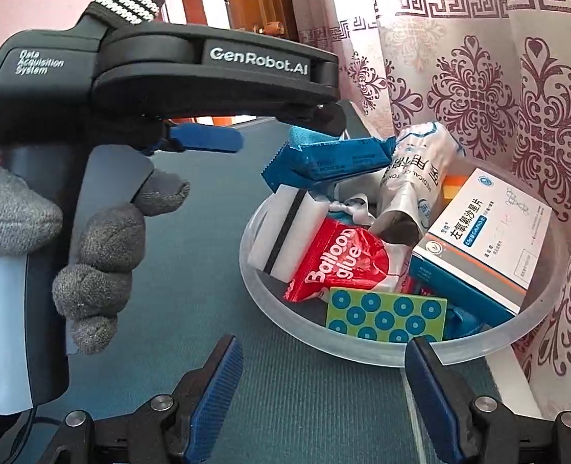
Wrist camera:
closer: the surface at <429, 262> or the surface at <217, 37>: surface at <217, 37>
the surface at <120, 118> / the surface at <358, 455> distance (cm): 16.7
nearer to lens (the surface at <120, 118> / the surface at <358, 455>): surface at <120, 118>
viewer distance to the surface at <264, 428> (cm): 14.0
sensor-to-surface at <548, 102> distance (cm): 14.3
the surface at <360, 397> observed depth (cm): 14.1
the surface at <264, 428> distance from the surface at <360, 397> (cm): 5.3
